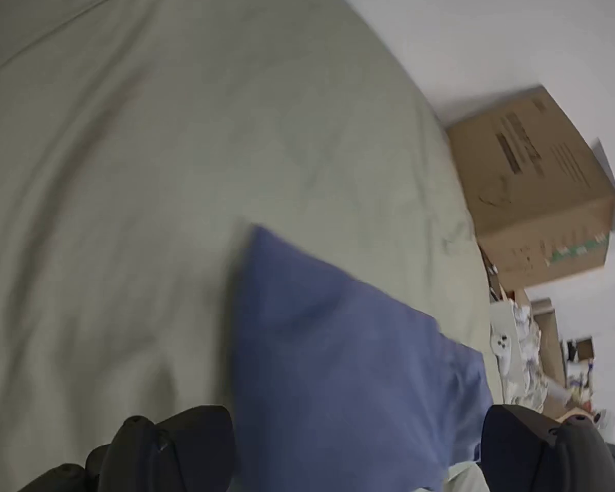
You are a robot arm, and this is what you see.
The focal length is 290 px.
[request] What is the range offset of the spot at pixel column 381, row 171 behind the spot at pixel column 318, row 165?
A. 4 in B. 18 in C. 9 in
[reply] A.
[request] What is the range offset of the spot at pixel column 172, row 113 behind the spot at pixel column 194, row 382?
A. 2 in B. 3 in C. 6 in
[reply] A.
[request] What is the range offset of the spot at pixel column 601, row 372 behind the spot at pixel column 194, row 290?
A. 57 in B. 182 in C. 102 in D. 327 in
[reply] A.
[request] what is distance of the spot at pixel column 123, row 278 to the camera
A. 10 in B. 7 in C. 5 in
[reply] C.
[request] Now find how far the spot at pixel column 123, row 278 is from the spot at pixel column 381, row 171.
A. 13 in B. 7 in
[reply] A.
